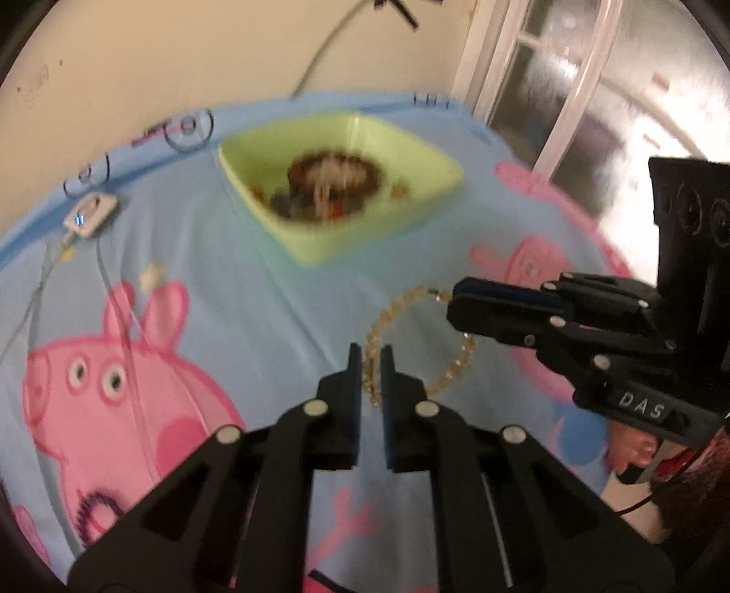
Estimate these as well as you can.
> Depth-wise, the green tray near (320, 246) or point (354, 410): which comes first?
I'd say point (354, 410).
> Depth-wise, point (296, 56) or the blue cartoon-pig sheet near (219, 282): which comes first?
I'd say the blue cartoon-pig sheet near (219, 282).
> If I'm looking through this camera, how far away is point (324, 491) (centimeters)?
Around 12 centimeters.
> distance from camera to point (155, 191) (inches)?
That's 9 inches.
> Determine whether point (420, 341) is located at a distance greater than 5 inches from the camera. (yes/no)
yes
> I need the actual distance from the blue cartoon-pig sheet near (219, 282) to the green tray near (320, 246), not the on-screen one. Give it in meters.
Roughly 0.08 meters.
